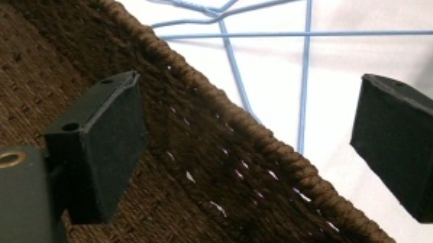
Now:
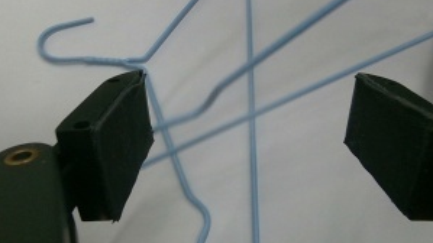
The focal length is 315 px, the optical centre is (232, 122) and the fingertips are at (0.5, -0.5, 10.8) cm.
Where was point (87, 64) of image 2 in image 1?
[175, 5]
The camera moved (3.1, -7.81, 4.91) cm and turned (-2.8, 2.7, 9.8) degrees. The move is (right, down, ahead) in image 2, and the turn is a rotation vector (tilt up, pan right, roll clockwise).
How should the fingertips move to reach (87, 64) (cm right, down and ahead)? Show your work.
Match in image 1: (175, 5)
Lens distortion: small
With the camera's turn undone = (175, 5) rotated by (2.8, -2.7, -9.8) degrees = (137, -1)
Disparity in y = -1 - 64 = -65 px
Pixels from centre = -1 - 122 = -123 px
Depth = (focal length * move down - pixels from centre * move ahead) / disparity = (315 * (-7.81) - (-123) * 4.91) / (-65) = (-2460.15 - (-603.93)) / (-65) = -1856.22 / (-65) = 28.6 cm
Right of the camera = (x - centre x) * depth / focal length = (87 - 232) * 28.6 / 315 = -13.2 cm
Down from the camera = (y - centre y) * depth / focal length = (64 - 122) * 28.6 / 315 = -5.3 cm
From the fingertips = (right, down, depth) - fingertips = (-13.2, -5.3, 28.6) - (0.5, -0.5, 10.8) = (-13.7, -4.8, 17.8) cm
Would closing now pinch that exact spot? no
